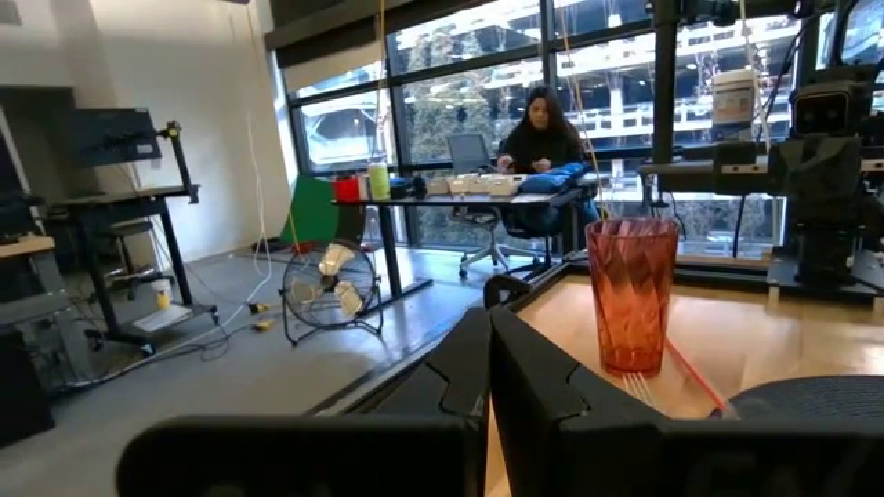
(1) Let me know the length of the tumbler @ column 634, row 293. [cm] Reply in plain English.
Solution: At its longest, the tumbler @ column 634, row 293 measures roughly 16.3 centimetres.
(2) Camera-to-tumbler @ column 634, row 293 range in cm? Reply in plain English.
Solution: In this image, the depth of the tumbler @ column 634, row 293 is roughly 44.5 centimetres.
